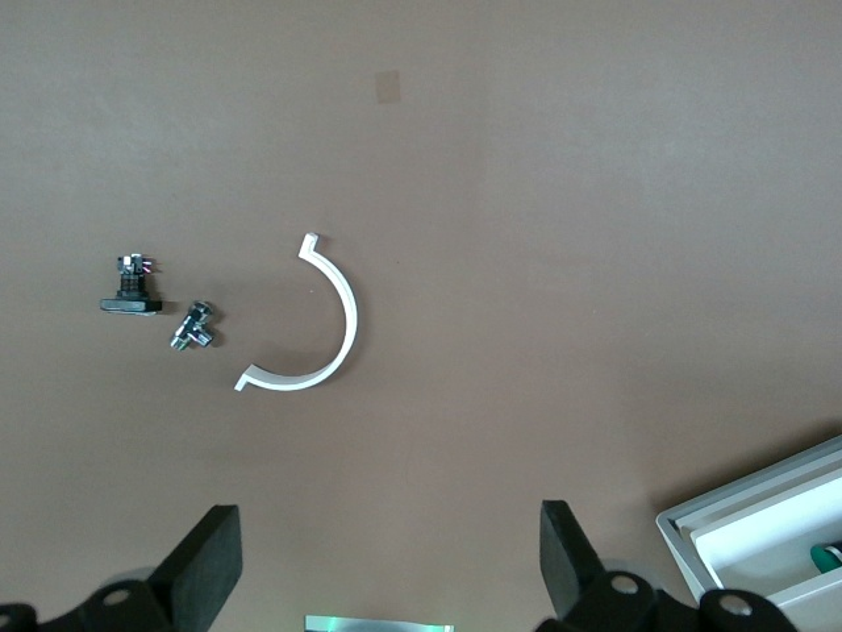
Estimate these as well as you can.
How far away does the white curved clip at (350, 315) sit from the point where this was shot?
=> It's 0.54 metres away.
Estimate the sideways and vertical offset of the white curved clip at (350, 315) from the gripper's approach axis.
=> The gripper should go 0.07 metres left and 0.04 metres up.
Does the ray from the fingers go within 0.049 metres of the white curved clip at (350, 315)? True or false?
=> false
